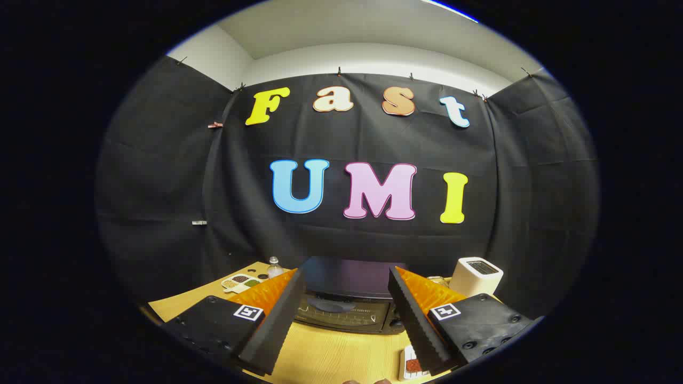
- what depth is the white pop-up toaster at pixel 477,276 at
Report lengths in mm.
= 377
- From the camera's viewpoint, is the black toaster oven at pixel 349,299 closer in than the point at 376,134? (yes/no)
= Yes
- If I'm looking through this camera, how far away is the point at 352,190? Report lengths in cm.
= 83.7
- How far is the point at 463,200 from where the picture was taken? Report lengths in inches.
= 31.2
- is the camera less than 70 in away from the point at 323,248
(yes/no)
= Yes
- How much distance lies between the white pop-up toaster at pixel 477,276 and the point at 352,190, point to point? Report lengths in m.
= 0.678
